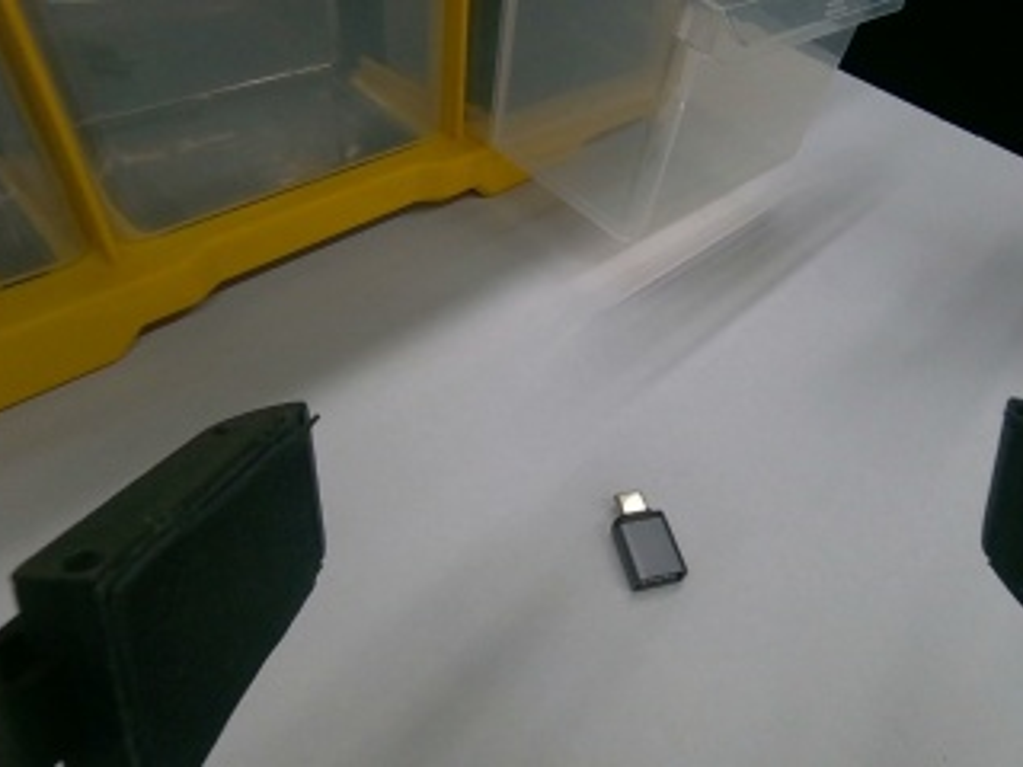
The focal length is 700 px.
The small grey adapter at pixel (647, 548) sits 18 cm from the camera.
